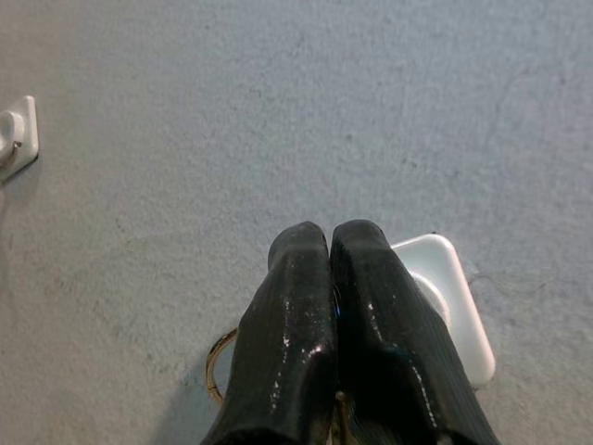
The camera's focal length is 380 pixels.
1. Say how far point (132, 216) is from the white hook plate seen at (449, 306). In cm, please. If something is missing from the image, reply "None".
15 cm
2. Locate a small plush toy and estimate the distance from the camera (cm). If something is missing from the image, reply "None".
None
